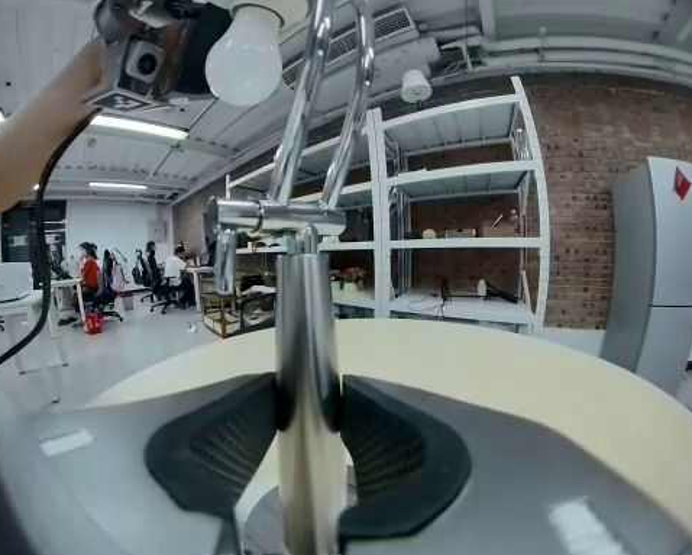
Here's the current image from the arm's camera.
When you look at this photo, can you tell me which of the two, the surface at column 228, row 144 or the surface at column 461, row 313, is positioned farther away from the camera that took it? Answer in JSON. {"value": "surface at column 228, row 144"}
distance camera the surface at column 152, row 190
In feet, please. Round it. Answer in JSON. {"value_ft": 12}
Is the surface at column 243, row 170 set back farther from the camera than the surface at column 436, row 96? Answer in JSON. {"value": true}
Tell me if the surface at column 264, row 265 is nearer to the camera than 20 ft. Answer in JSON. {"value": true}
